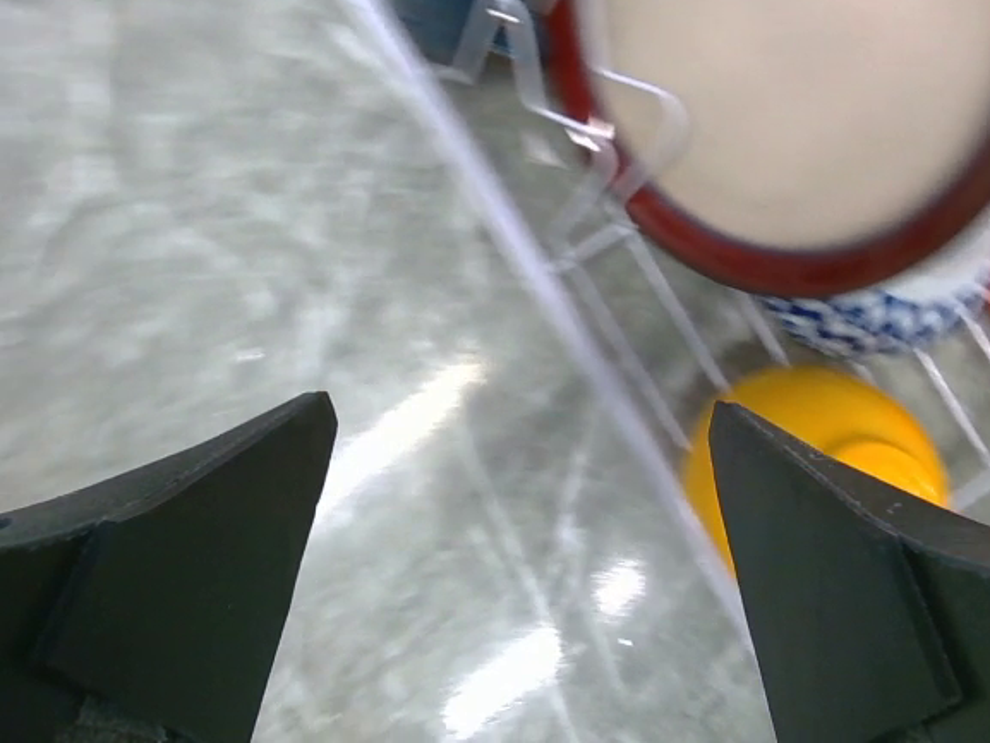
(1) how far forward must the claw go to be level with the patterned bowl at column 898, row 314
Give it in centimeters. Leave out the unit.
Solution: 10.0
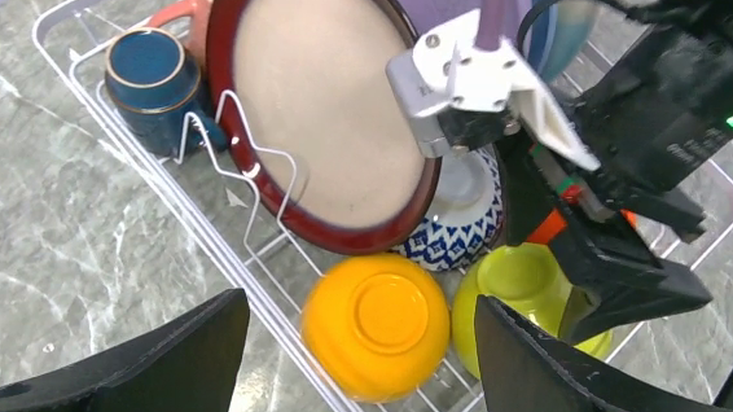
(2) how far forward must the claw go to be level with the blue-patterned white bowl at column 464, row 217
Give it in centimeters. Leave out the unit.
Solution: 17.1
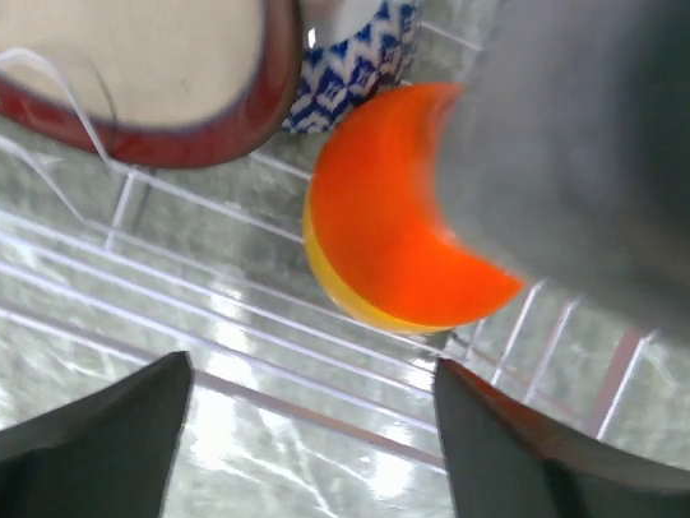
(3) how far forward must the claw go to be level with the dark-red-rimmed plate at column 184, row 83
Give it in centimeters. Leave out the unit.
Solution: 11.0
